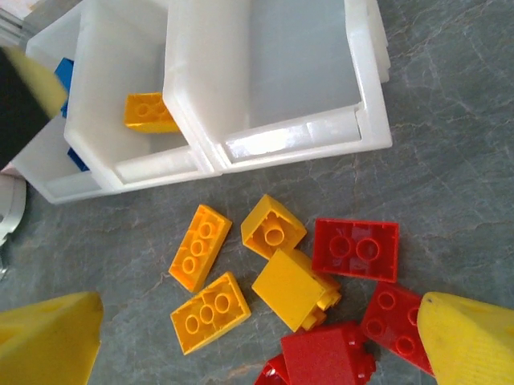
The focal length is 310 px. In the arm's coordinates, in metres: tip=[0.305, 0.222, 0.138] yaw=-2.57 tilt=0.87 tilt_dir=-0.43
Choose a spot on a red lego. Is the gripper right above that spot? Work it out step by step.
Red lego: pixel (327, 354)
Spot straight below the gripper: (367, 287)
Offset right in the picture ~ -0.016 m
Offset up in the picture ~ -0.034 m
Picture right, in the arm's axes = (cos(yaw), sin(yaw)) = (cos(-2.57), sin(-2.57)) = (-0.841, -0.541)
Picture up, in the arm's axes = (-sin(yaw), cos(yaw)) = (0.541, -0.841)
Move = offset right * picture right + offset up * picture up = -0.016 * (-0.841, -0.541) + (-0.034) * (0.541, -0.841) = (-0.005, 0.037) m
New position = tip + move = (0.305, 0.222) + (-0.005, 0.037) = (0.300, 0.259) m
Length of the move = sqrt((-0.005)**2 + 0.037**2) = 0.037 m
Lined up (within 0.02 m)? 0.037 >= 0.02, so no
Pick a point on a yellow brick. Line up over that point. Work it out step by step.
Yellow brick: pixel (218, 308)
Spot straight below the gripper: (367, 287)
Offset right in the picture ~ -0.098 m
Offset up in the picture ~ -0.015 m
Picture right, in the arm's axes = (cos(yaw), sin(yaw)) = (cos(-2.57), sin(-2.57)) = (-0.841, -0.541)
Picture up, in the arm's axes = (-sin(yaw), cos(yaw)) = (0.541, -0.841)
Move = offset right * picture right + offset up * picture up = -0.098 * (-0.841, -0.541) + (-0.015) * (0.541, -0.841) = (0.074, 0.066) m
New position = tip + move = (0.305, 0.222) + (0.074, 0.066) = (0.379, 0.288) m
Length of the move = sqrt(0.074**2 + 0.066**2) = 0.099 m
Lined up to begin with (within 0.02 m)? 0.099 >= 0.02, so no
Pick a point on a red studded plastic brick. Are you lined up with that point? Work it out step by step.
Red studded plastic brick: pixel (359, 249)
Spot straight below the gripper: (367, 287)
Offset right in the picture ~ 0.002 m
Offset up in the picture ~ 0.022 m
Picture right, in the arm's axes = (cos(yaw), sin(yaw)) = (cos(-2.57), sin(-2.57)) = (-0.841, -0.541)
Picture up, in the arm's axes = (-sin(yaw), cos(yaw)) = (0.541, -0.841)
Move = offset right * picture right + offset up * picture up = 0.002 * (-0.841, -0.541) + 0.022 * (0.541, -0.841) = (0.010, -0.020) m
New position = tip + move = (0.305, 0.222) + (0.010, -0.020) = (0.315, 0.202) m
Length of the move = sqrt(0.010**2 + (-0.020)**2) = 0.022 m
Lined up (within 0.02 m)? 0.022 >= 0.02, so no
